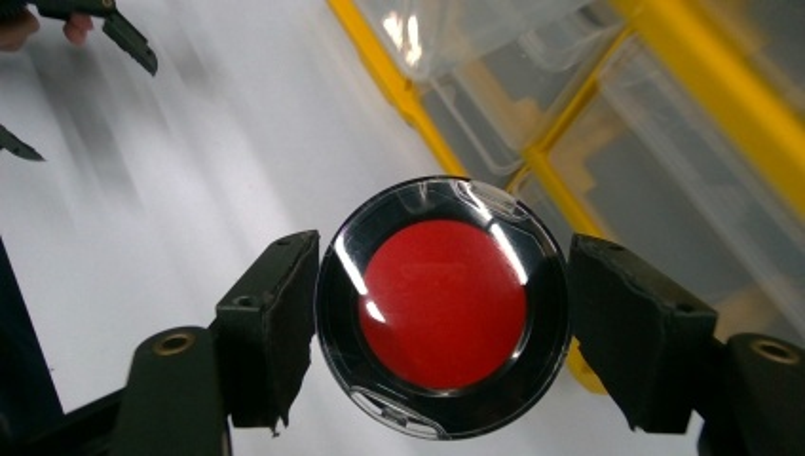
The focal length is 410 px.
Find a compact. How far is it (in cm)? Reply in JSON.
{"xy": [443, 325], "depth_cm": 8.3}
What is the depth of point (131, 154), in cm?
33.1
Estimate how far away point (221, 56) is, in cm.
36.3
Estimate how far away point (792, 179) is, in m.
0.108
